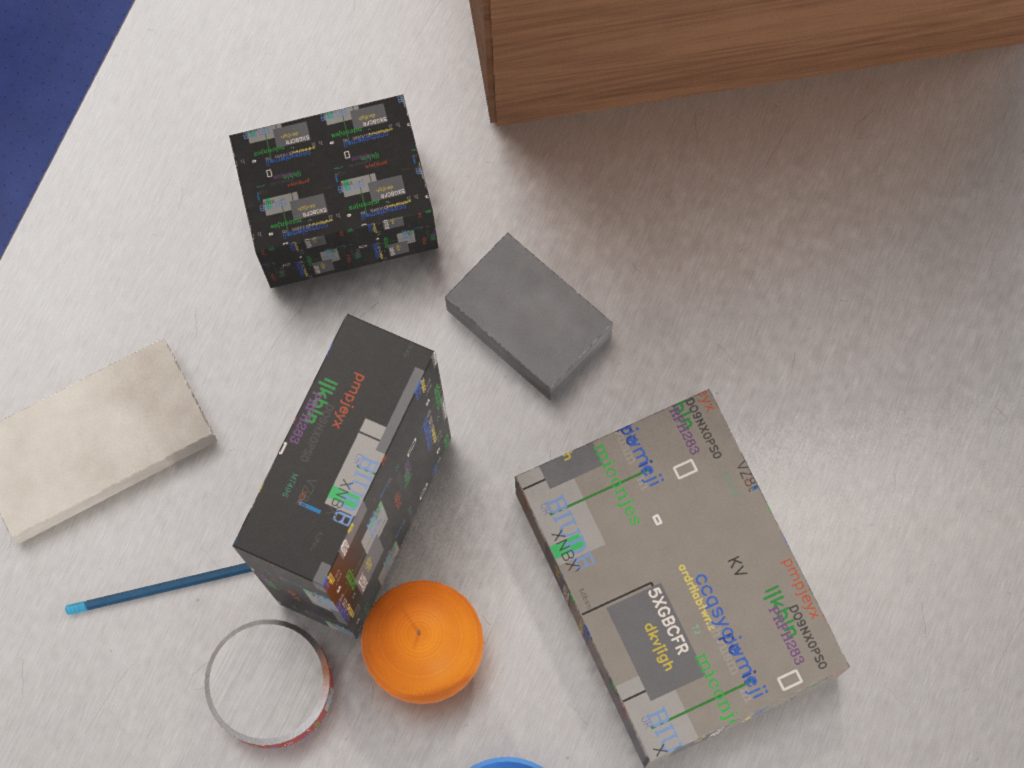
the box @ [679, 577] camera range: 131 centimeters
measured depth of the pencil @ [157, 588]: 137 centimeters
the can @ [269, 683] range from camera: 132 centimeters
